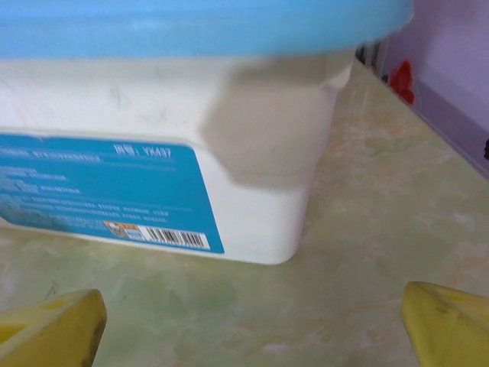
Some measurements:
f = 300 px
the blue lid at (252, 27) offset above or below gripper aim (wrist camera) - 8 centimeters up.
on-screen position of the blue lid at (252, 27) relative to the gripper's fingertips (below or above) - Above.
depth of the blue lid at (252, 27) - 7 centimeters.
